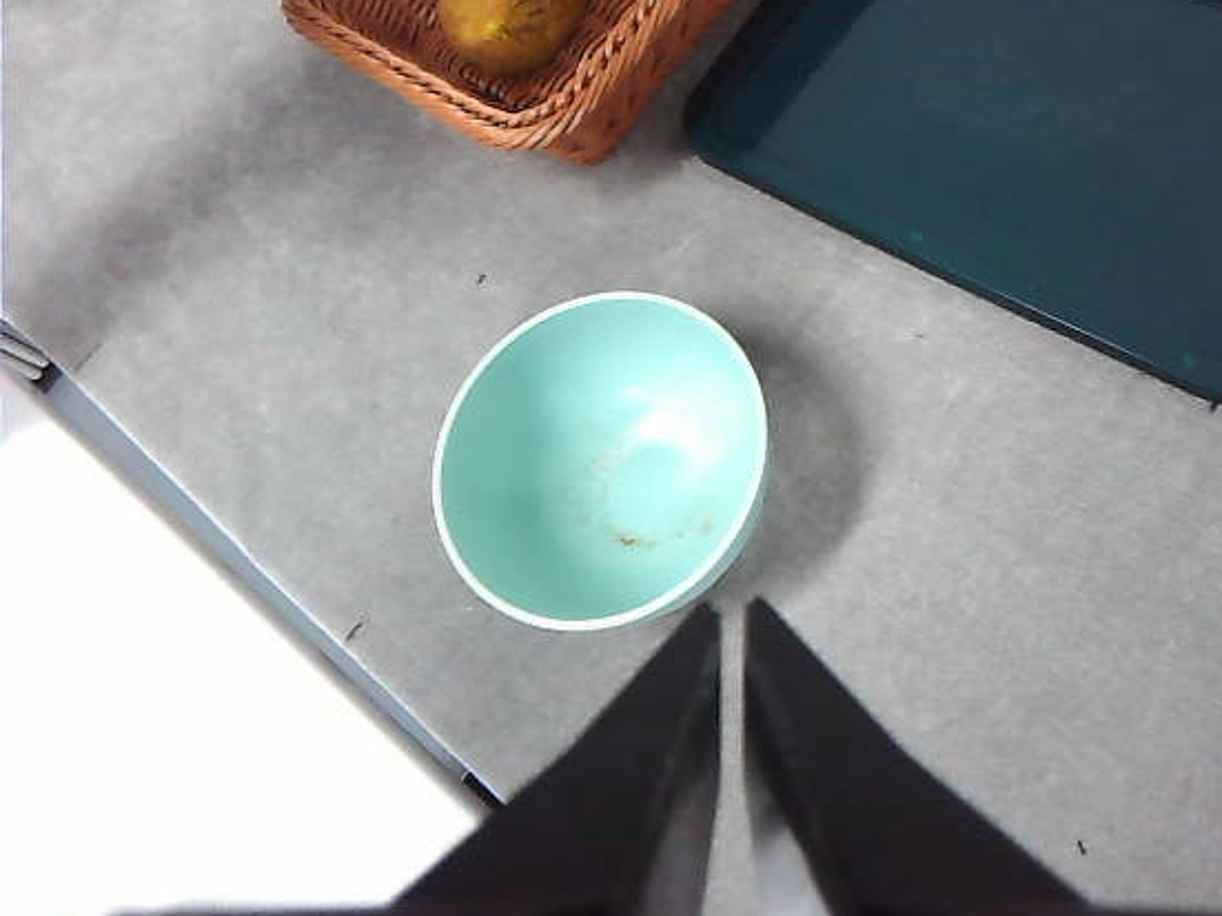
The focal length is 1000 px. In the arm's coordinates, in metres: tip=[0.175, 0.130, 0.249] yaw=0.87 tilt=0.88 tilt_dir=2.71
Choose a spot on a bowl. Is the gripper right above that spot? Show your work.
Bowl: at (604, 442)
Where the gripper would land: (940, 804)
Offset right in the picture ≈ -0.119 m
Offset up in the picture ≈ 0.134 m
Picture right, in the arm's axes = (cos(yaw), sin(yaw)) = (cos(0.87), sin(0.87)) = (0.645, 0.764)
Picture up, in the arm's axes = (-sin(yaw), cos(yaw)) = (-0.764, 0.645)
Move = offset right × picture right + offset up × picture up = -0.119 × (0.645, 0.764) + 0.134 × (-0.764, 0.645) = (-0.179, -0.004) m
New position = tip + move = (0.175, 0.130) + (-0.179, -0.004) = (-0.004, 0.126) m
Length of the move = √((-0.179)² + (-0.004)²) = 0.179 m
Lined up (within 0.02 m)? 0.179 ≥ 0.02, so no
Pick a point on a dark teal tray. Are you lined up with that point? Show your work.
Dark teal tray: at (1156, 154)
Where the gripper would land: (940, 804)
Offset right in the picture ≈ 0.101 m
Offset up in the picture ≈ 0.226 m
Picture right, in the arm's axes = (cos(yaw), sin(yaw)) = (cos(0.87), sin(0.87)) = (0.645, 0.764)
Picture up, in the arm's axes = (-sin(yaw), cos(yaw)) = (-0.764, 0.645)
Move = offset right × picture right + offset up × picture up = 0.101 × (0.645, 0.764) + 0.226 × (-0.764, 0.645) = (-0.108, 0.223) m
New position = tip + move = (0.175, 0.130) + (-0.108, 0.223) = (0.067, 0.353) m
Length of the move = √((-0.108)² + 0.223²) = 0.248 m
Lined up (within 0.02 m)? 0.248 ≥ 0.02, so no
